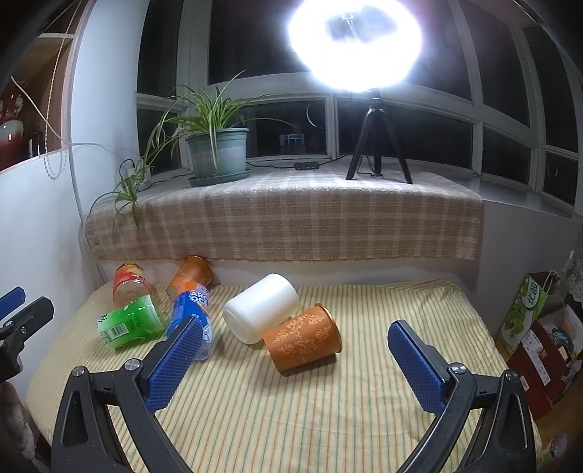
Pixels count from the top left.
* **viewer distance to the orange patterned cup at x=304, y=337:** 25 cm.
* **the surface at x=379, y=275 z distance from camera:** 42 cm.
* **the surface at x=216, y=115 to the surface at x=261, y=377 depth separation:** 14 cm.
* **farther one between the white cup at x=261, y=312 and the surface at x=168, y=373:** The white cup at x=261, y=312.
* **the surface at x=459, y=341 depth:** 26 cm.
